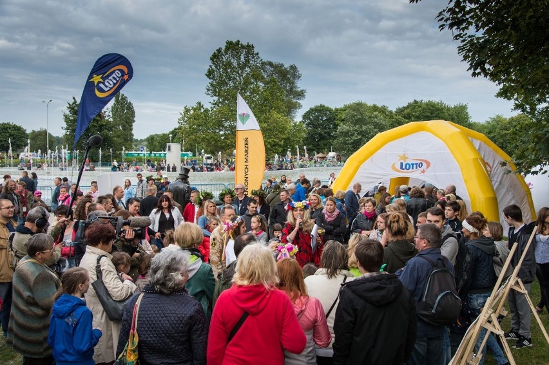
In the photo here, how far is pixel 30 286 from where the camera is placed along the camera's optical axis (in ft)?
12.9

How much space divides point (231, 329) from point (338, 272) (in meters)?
1.21

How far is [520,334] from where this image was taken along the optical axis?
5602 mm

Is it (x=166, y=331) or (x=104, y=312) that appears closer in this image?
(x=166, y=331)

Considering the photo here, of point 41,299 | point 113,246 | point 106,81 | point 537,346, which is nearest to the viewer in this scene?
point 41,299

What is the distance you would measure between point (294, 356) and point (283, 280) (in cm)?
53

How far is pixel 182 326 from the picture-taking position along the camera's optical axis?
2.76 meters

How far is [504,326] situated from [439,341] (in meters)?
3.04

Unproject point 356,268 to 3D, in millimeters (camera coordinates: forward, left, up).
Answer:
(3953, -773, -807)

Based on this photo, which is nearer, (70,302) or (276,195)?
(70,302)

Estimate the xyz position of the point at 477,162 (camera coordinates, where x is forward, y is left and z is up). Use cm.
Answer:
(1169, -564, 56)

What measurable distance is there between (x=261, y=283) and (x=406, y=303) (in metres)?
1.12

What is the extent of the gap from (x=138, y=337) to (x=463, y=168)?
36.2ft

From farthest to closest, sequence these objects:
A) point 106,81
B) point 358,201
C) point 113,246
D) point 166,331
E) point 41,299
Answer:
point 358,201
point 106,81
point 113,246
point 41,299
point 166,331

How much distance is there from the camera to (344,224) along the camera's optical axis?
7543 millimetres

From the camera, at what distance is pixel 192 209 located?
9.50m

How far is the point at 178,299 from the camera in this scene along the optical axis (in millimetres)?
2838

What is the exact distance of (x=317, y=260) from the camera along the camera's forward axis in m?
6.38

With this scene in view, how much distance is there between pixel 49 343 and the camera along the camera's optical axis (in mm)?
3273

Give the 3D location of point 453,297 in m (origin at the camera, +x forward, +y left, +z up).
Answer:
(3.70, -1.57, -1.01)

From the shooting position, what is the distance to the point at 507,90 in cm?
815

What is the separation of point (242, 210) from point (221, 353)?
22.0 ft

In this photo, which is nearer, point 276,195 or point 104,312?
point 104,312
